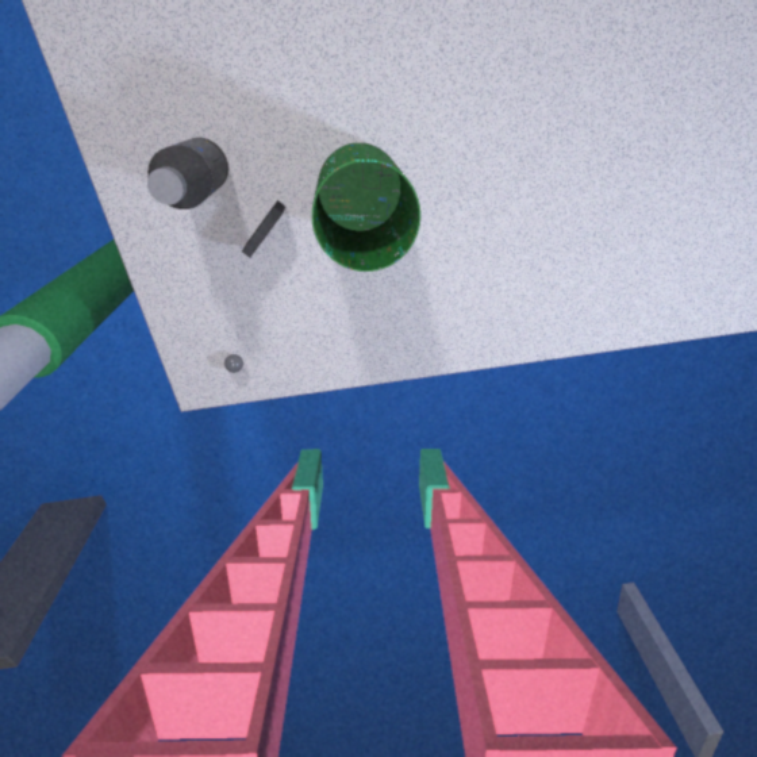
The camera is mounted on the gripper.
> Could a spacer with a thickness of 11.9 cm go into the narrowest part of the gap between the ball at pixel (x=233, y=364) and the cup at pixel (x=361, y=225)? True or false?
True.
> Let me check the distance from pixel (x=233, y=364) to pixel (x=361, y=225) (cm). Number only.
24.8
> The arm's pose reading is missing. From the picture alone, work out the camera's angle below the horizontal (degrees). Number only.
60
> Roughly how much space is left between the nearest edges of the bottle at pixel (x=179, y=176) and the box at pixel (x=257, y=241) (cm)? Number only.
5.7
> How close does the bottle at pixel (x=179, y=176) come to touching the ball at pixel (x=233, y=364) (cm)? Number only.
20.6
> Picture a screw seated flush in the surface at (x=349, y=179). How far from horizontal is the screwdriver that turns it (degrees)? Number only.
90
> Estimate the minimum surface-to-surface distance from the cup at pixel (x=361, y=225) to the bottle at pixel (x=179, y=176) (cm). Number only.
10.0
